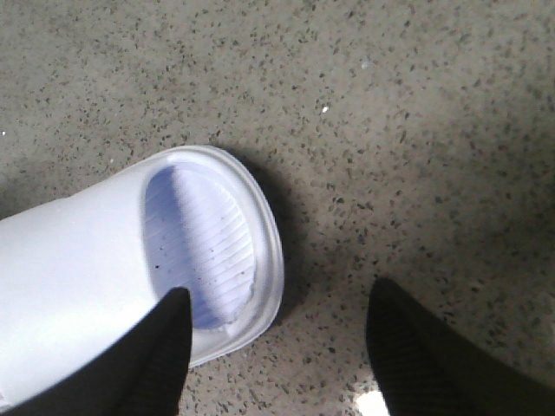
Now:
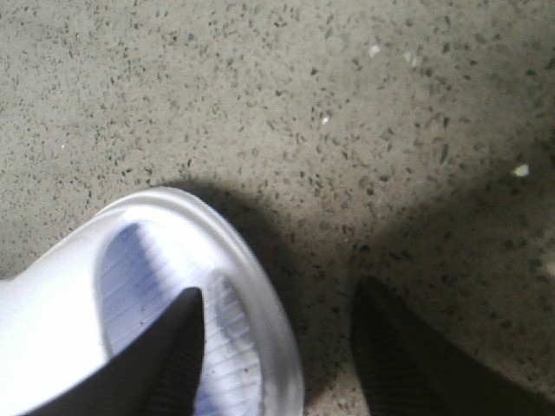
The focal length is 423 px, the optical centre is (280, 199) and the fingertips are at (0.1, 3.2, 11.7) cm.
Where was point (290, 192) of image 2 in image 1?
[292, 158]
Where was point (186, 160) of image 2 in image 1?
[216, 131]
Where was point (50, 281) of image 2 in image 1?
[103, 200]
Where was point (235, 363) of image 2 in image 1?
[235, 270]
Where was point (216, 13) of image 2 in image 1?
[257, 28]
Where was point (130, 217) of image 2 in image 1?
[173, 160]
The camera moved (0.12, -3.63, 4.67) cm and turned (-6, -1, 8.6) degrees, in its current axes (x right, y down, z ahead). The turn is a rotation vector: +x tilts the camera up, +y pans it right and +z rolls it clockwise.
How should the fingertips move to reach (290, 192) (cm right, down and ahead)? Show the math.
Match in image 1: (292, 158)
Lens distortion: small
With the camera's turn undone = (292, 158) rotated by (6, 1, -8.6) degrees = (290, 111)
Disparity in y = 111 - 192 = -81 px
Pixels from centre = 111 - 199 = -88 px
Depth = (focal length * move down - pixels from centre * move ahead) / disparity = (423 * (-3.63) - (-88) * 4.67) / (-81) = (-1535.49 - (-410.96)) / (-81) = -1124.53 / (-81) = 13.9 cm
Right of the camera = (x - centre x) * depth / focal length = (290 - 280) * 13.9 / 423 = 0.3 cm
Down from the camera = (y - centre y) * depth / focal length = (192 - 199) * 13.9 / 423 = -0.2 cm
From the fingertips = (right, down, depth) - fingertips = (0.3, -0.2, 13.9) - (0.1, 3.2, 11.7) = (0.2, -3.4, 2.2) cm
Between the fingers? no
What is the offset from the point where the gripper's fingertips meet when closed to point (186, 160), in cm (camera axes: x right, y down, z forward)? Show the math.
Match in image 1: (216, 131)
Lens distortion: small
With the camera's turn undone = (216, 131) rotated by (6, 1, -8.6) degrees = (209, 95)
Disparity in y = 95 - 160 = -65 px
Pixels from centre = 95 - 199 = -104 px
Depth = (focal length * move down - pixels from centre * move ahead) / disparity = (423 * (-3.63) - (-104) * 4.67) / (-65) = (-1535.49 - (-485.68)) / (-65) = -1049.81 / (-65) = 16.2 cm
Right of the camera = (x - centre x) * depth / focal length = (186 - 280) * 16.2 / 423 = -3.6 cm
Down from the camera = (y - centre y) * depth / focal length = (160 - 199) * 16.2 / 423 = -1.5 cm
From the fingertips = (right, down, depth) - fingertips = (-3.6, -1.5, 16.2) - (0.1, 3.2, 11.7) = (-3.7, -4.7, 4.5) cm
Between the fingers? no
